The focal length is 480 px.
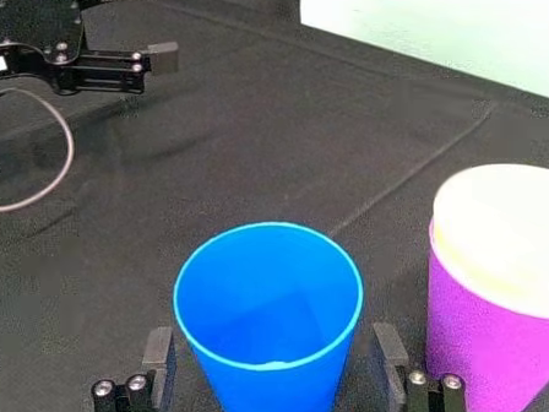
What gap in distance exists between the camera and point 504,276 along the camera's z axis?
155mm

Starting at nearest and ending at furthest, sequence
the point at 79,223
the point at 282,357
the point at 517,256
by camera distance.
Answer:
the point at 517,256 < the point at 282,357 < the point at 79,223

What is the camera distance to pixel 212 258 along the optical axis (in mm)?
187

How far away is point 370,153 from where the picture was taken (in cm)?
36.7

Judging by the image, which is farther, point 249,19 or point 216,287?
point 249,19

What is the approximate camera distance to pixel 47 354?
24.4 cm

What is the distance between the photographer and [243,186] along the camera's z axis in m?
0.344

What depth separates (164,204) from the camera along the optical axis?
13.13 inches

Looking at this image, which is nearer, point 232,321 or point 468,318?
point 468,318

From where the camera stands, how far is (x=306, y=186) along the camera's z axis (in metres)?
0.341

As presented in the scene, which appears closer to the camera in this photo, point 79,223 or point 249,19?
point 79,223

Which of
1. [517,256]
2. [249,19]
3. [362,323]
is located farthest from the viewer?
[249,19]

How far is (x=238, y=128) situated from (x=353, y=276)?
26.0 centimetres

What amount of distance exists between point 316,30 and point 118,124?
0.275m

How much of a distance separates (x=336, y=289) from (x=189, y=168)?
20.6 cm

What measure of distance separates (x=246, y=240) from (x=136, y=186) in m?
0.185

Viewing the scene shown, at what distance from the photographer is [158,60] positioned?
284 millimetres

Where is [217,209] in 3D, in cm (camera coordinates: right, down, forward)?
(-3.9, 0.2, 32.6)

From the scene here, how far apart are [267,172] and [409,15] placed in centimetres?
55.4

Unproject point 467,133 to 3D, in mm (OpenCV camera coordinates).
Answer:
(148, -57, 380)

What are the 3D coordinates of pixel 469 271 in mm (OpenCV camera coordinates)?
(64, 21, 163)

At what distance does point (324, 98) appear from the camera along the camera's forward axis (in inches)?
17.14

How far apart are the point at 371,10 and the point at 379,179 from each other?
1.927ft
